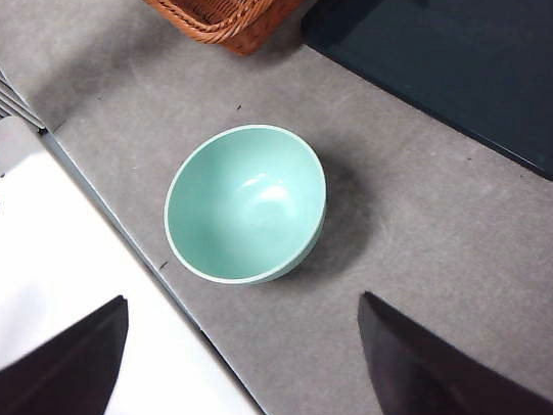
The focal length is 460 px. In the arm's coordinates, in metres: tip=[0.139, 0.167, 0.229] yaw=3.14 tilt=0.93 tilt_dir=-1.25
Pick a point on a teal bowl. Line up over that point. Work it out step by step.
Teal bowl: pixel (244, 212)
Spot straight below the gripper: (368, 390)
Offset right in the picture ≈ -0.079 m
Offset up in the picture ≈ 0.135 m
Picture right, in the arm's axes = (cos(yaw), sin(yaw)) = (cos(3.14), sin(3.14)) = (-1.000, 0.002)
Picture up, in the arm's axes = (-sin(yaw), cos(yaw)) = (-0.002, -1.000)
Move = offset right × picture right + offset up × picture up = -0.079 × (-1.000, 0.002) + 0.135 × (-0.002, -1.000) = (0.079, -0.135) m
Goal = tip + move = (0.139, 0.167) + (0.079, -0.135) = (0.218, 0.032) m
Distance to move = √(0.079² + (-0.135)²) = 0.156 m
Already lined up (within 0.02 m)? 0.156 ≥ 0.02, so no
